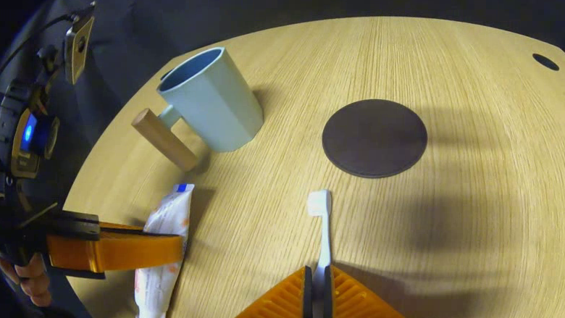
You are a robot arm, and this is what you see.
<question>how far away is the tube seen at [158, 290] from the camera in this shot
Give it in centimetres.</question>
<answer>16.8</answer>
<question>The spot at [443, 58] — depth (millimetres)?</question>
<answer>251</answer>
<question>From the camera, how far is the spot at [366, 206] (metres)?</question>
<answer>0.176</answer>
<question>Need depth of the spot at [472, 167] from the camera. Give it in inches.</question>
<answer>6.1</answer>
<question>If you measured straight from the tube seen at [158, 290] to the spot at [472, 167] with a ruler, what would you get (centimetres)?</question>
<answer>32.3</answer>
